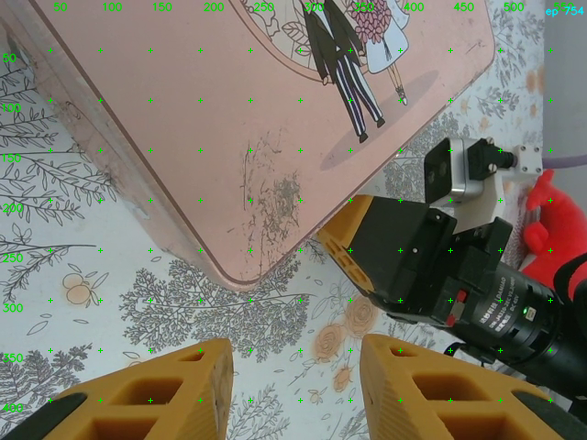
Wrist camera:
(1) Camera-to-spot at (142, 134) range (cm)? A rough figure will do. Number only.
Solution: 11
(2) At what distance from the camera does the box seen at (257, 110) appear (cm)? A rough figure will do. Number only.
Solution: 14
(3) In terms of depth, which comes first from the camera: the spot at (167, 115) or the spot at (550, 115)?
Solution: spot at (167, 115)
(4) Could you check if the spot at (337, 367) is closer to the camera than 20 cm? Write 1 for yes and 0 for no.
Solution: 0
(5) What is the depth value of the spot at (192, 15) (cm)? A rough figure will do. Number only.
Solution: 12
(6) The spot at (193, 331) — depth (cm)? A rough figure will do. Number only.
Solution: 22
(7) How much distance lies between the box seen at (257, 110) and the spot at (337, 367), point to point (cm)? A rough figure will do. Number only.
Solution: 23
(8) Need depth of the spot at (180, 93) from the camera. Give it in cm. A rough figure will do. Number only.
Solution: 12
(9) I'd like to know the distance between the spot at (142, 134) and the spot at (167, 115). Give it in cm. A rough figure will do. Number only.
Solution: 1
